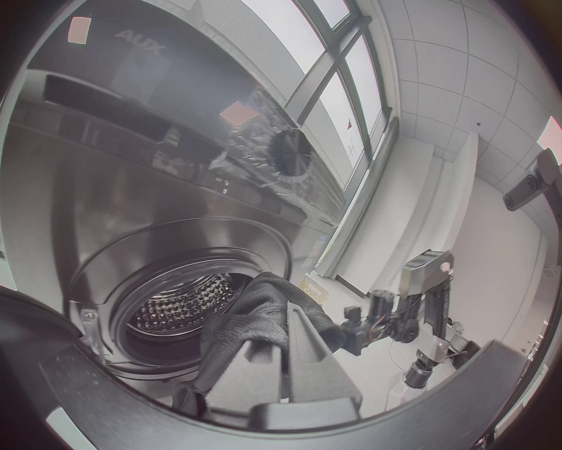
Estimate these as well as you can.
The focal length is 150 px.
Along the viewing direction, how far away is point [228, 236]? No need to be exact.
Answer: Approximately 0.19 metres
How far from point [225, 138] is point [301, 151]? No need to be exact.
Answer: Approximately 0.10 metres
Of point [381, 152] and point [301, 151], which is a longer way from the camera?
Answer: Point [381, 152]
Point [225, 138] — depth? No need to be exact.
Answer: Approximately 0.12 metres
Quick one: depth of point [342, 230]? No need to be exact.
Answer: Approximately 2.04 metres
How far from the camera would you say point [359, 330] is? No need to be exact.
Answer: Approximately 0.25 metres
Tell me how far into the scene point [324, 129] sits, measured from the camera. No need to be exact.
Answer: Approximately 1.14 metres
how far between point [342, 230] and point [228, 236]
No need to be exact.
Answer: Approximately 2.07 metres
